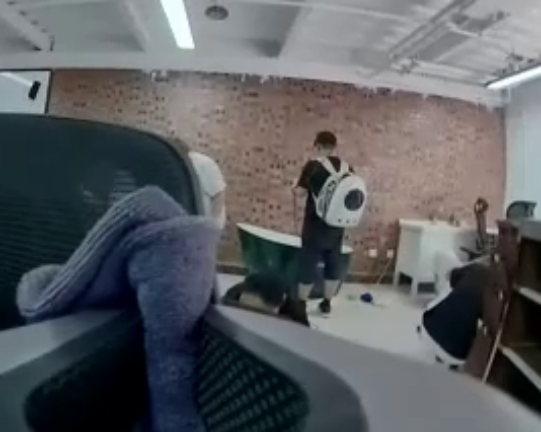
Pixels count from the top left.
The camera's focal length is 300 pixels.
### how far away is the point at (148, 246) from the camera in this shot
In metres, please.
The depth of the point at (148, 246) is 0.089 metres.

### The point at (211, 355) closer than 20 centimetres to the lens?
yes

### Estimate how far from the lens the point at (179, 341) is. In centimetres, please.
The point at (179, 341) appears at a camera distance of 9.6 centimetres.

